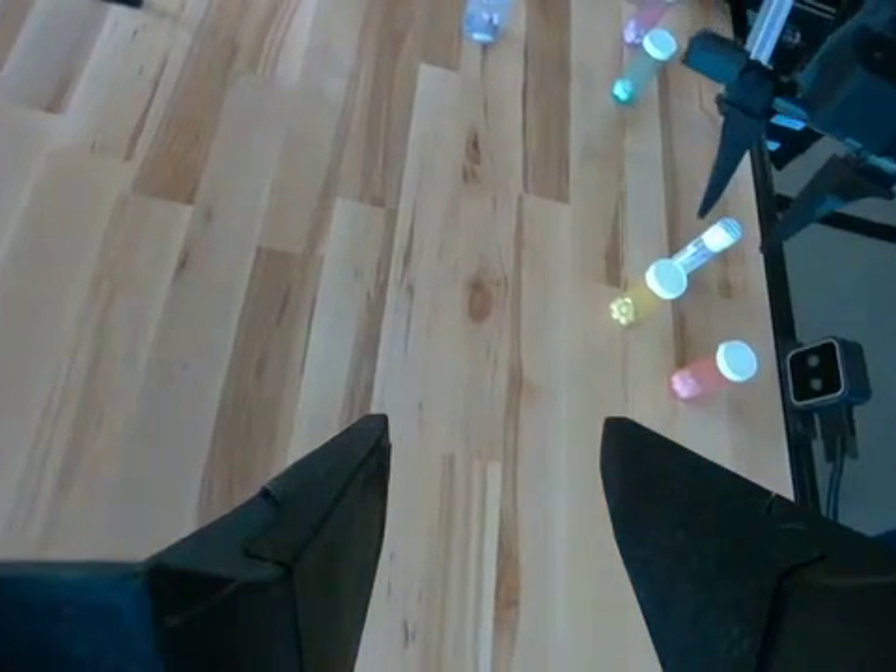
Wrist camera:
Test item: indicate whether the white cap at pixel (736, 355) is located left or right of the gripper.

Hmm, right.

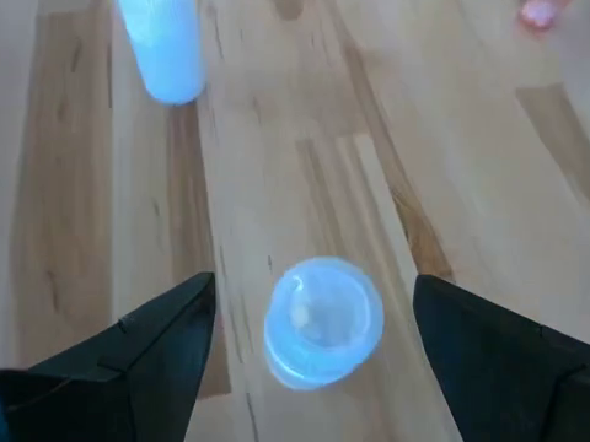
Test item: indicate whether the white bottle at pixel (162, 20) is located left or right of the gripper.

Hmm, left.

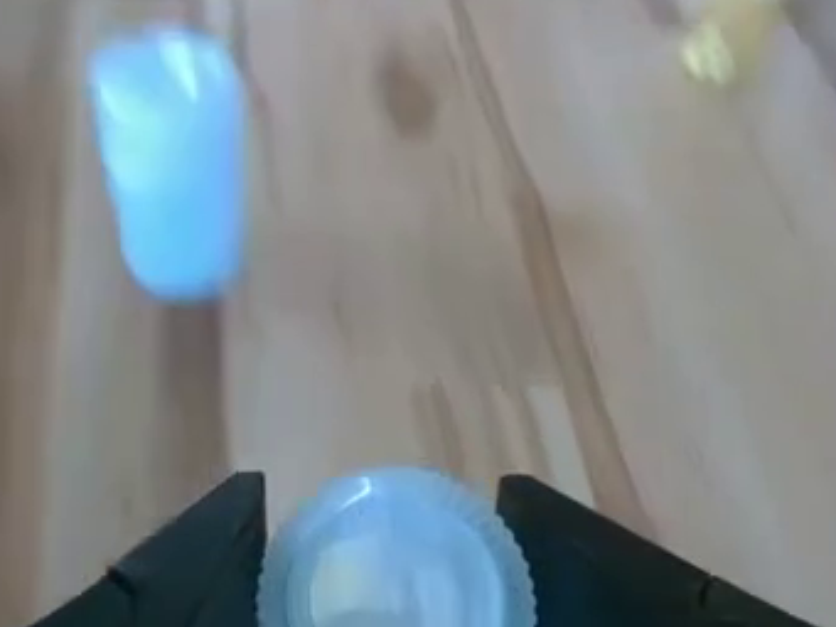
Test item: indicate whether the white bottle at pixel (165, 89) is located left or right of the gripper.

Hmm, left.

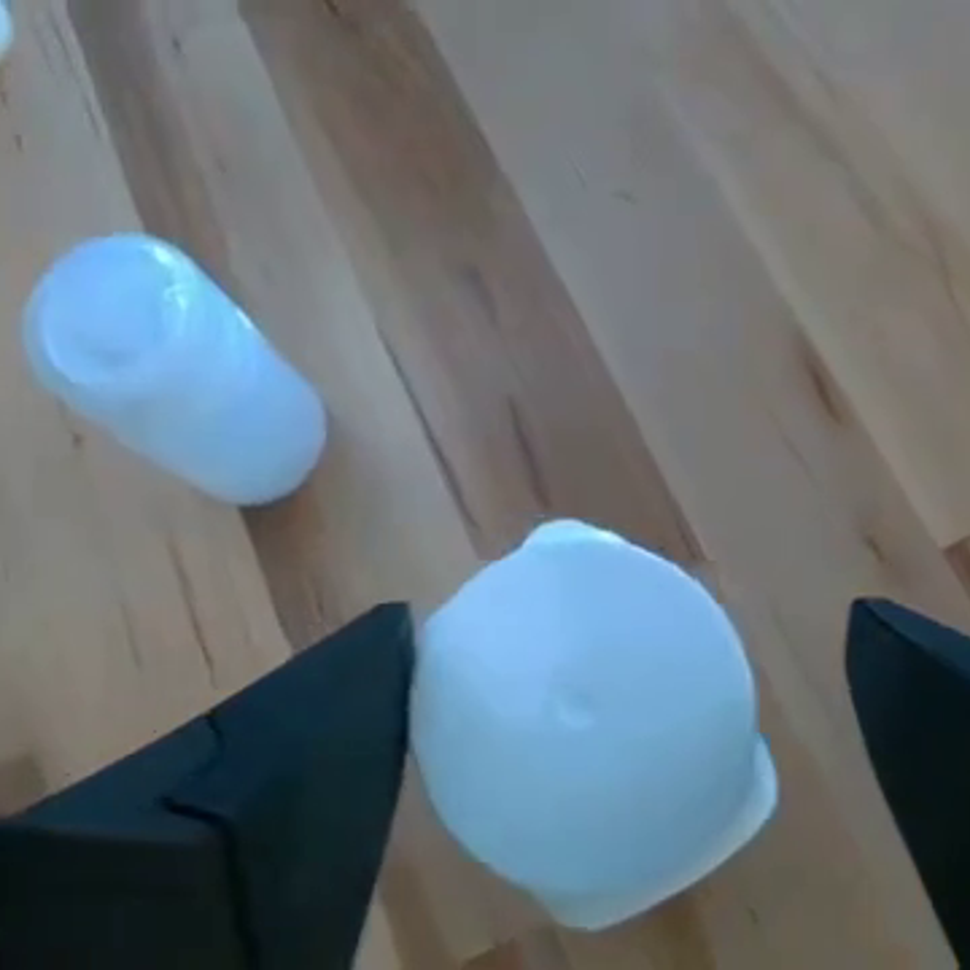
Test item: indicate whether the small bottle at pixel (152, 354) is located left or right of the gripper.

Hmm, left.

